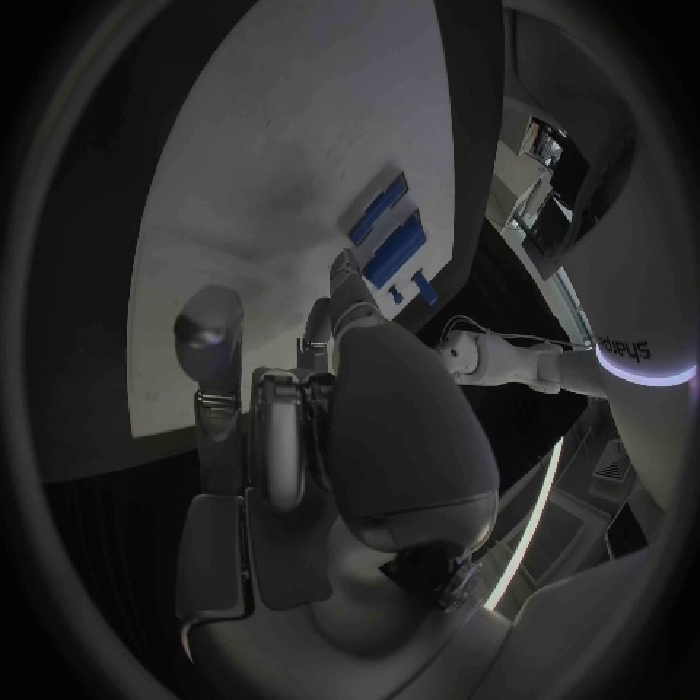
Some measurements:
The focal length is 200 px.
### In this picture, how far from the camera is the spot at (379, 216)?
134 millimetres

### which is nearer, the spot at (305, 290) or the spot at (349, 134)
The spot at (349, 134)

### what is distance of the spot at (521, 302) to the camera
971 millimetres

### How much deeper does the spot at (413, 238) sit in the image than the spot at (181, 245)?
74 millimetres

### What is the distance between the spot at (349, 234) and the spot at (305, 290), measured point to point?
57 millimetres

### depth from camera for the spot at (349, 234)
135 millimetres

